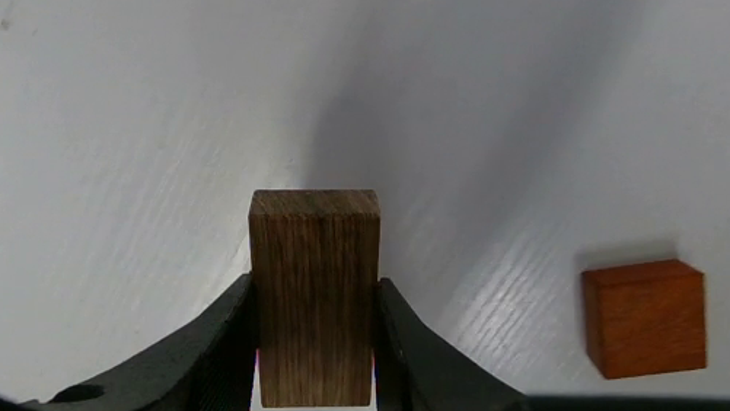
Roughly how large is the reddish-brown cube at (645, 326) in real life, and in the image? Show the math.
Physical span ≈ 3.2 cm
Edge pixels: (639, 263), (651, 373)
Span in pixels = √((651 - 639)² + (373 - 263)²) = 111 px
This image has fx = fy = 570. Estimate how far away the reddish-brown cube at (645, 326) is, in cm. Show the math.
Depth = focal length · physical span / span in pixels = 570 · 3.2 / 111 = 16.4 cm
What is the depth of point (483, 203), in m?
0.168
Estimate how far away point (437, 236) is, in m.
0.171
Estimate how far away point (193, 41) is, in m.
0.165
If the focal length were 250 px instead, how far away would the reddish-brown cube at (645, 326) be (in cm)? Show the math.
Depth = focal length · physical span / span in pixels = 250 · 3.2 / 111 = 7.2 cm
